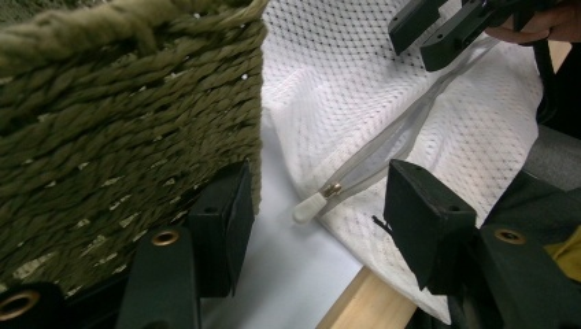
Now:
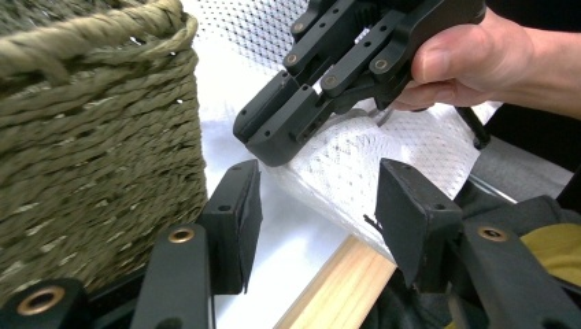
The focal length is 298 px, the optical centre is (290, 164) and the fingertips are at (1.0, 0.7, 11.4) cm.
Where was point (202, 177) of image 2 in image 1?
[258, 158]
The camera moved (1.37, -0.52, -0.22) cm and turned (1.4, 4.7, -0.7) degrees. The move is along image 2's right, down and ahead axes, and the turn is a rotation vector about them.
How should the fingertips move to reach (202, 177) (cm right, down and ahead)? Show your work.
Match in image 1: (258, 158)
Lens distortion: small
Without the rotation = (258, 158) rotated by (-1.4, -4.7, 0.7) degrees = (233, 165)
Disparity in x = 233 - 202 = 31 px
Pixels from centre = 233 - 290 = -57 px
Depth = (focal length * move right - pixels from centre * move ahead) / disparity = (298 * 1.37 - (-57) * (-0.22)) / 31 = (408.26 - 12.54) / 31 = 395.72 / 31 = 12.8 cm
Right of the camera = (x - centre x) * depth / focal length = (202 - 290) * 12.8 / 298 = -3.8 cm
Down from the camera = (y - centre y) * depth / focal length = (177 - 164) * 12.8 / 298 = 0.6 cm
Offset = (right, down, depth) - fingertips = (-3.8, 0.6, 12.8) - (1.0, 0.7, 11.4) = (-4.8, -0.1, 1.4) cm
Is that point where the fingertips would close? maybe
